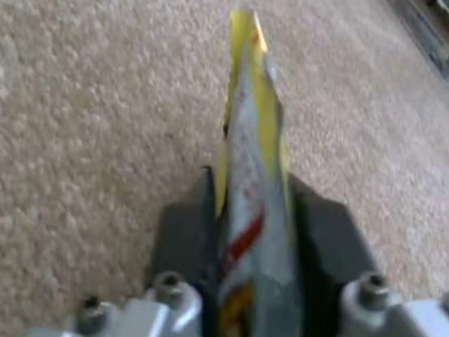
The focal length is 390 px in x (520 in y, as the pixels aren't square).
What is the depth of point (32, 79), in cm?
13.1
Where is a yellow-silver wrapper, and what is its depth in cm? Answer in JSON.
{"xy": [251, 122], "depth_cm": 12.0}
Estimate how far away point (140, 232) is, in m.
0.130
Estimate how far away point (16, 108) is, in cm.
12.2
